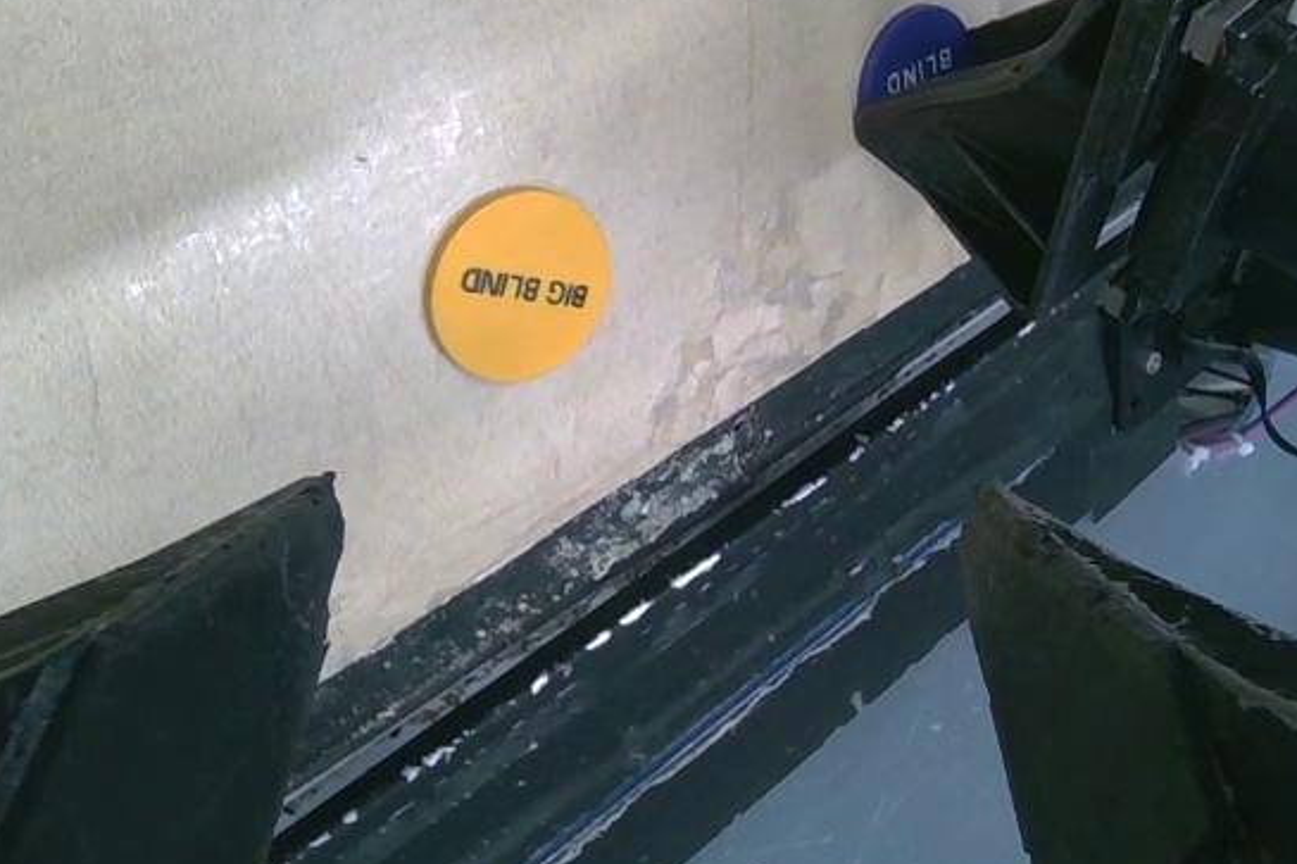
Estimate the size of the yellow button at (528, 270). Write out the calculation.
True size ≈ 4.7 cm
Endpoints: (460, 363), (578, 205)
Apparent size = sqrt((578 - 460)^2 + (363 - 205)^2) = 197 px
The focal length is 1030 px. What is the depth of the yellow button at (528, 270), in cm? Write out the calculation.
Depth = focal length * true size / apparent size = 1030 * 4.7 / 197 = 24.6 cm
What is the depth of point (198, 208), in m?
0.198
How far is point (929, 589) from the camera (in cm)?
39.1
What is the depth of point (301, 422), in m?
0.225
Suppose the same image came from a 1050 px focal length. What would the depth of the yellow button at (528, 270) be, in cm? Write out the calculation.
Depth = focal length * true size / apparent size = 1050 * 4.7 / 197 = 25.1 cm
